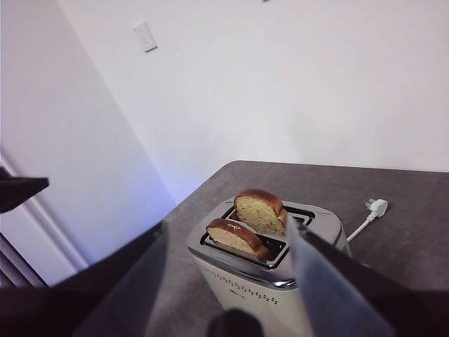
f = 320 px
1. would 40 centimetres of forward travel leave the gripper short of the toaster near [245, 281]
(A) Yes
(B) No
B
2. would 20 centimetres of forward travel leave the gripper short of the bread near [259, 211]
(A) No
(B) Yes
B
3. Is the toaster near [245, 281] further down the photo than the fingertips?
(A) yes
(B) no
A
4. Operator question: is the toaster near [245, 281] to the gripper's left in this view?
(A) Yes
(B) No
B
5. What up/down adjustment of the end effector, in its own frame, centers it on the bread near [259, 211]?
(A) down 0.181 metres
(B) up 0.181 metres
A
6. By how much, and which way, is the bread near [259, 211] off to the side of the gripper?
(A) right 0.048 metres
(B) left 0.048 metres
A
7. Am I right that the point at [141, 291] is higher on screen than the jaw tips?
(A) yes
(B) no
B
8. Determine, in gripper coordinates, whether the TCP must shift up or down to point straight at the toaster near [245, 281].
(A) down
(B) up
A
